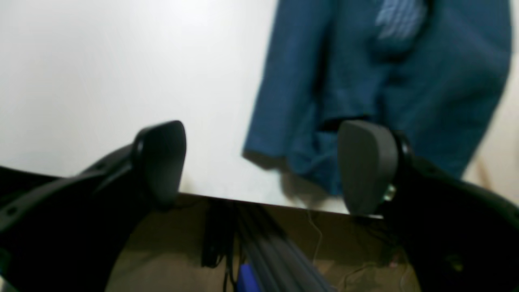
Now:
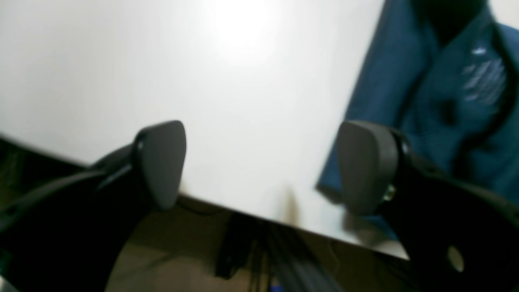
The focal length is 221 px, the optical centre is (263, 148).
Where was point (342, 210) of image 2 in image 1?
[277, 175]
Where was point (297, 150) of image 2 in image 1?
[218, 117]
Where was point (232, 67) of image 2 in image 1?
[126, 29]
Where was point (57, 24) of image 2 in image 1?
out of view
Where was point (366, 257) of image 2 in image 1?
[347, 225]
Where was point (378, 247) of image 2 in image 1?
[323, 207]
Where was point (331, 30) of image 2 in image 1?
out of view
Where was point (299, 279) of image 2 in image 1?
[263, 253]
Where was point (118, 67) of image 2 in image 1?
out of view
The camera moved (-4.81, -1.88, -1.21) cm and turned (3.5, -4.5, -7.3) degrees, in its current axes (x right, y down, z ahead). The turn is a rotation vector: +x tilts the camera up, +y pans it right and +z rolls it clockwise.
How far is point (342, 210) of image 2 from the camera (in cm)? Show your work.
Same point in image 1: (277, 175)
Lens distortion: small
With the camera's turn undone = (277, 175) rotated by (-3.5, 4.5, 7.3) degrees = (290, 192)
Disparity in x = 290 - 342 = -52 px
Pixels from centre = 290 - 263 = 27 px
Depth = (focal length * move right - pixels from centre * move ahead) / disparity = (221 * (-4.81) - 27 * (-1.21)) / (-52) = (-1063.01 - (-32.67)) / (-52) = -1030.34 / (-52) = 19.8 cm
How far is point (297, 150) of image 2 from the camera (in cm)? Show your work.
Same point in image 1: (218, 117)
Lens distortion: small
With the camera's turn undone = (218, 117) rotated by (-3.5, 4.5, 7.3) degrees = (239, 127)
Disparity in x = 239 - 297 = -58 px
Pixels from centre = 239 - 263 = -24 px
Depth = (focal length * move right - pixels from centre * move ahead) / disparity = (221 * (-4.81) - (-24) * (-1.21)) / (-58) = (-1063.01 - 29.04) / (-58) = -1092.05 / (-58) = 18.8 cm
